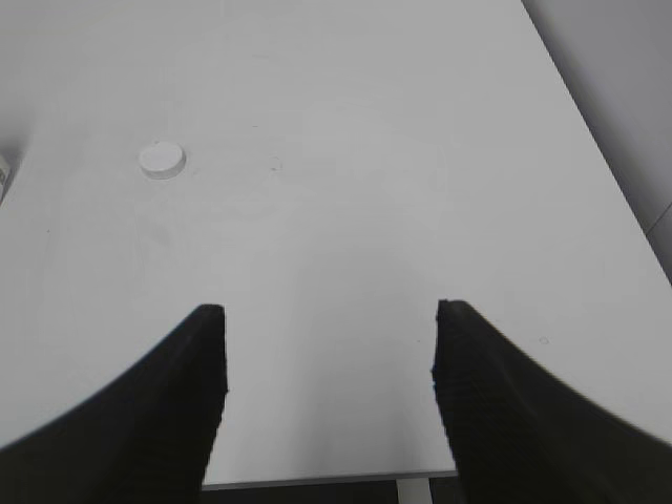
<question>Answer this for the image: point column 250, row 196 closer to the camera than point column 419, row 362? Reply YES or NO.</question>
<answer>NO</answer>
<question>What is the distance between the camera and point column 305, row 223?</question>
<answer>0.449 metres</answer>
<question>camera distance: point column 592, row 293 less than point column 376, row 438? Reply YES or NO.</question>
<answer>NO</answer>
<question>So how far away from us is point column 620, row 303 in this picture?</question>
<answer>0.408 metres</answer>
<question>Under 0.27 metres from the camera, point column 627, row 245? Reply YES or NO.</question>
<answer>NO</answer>
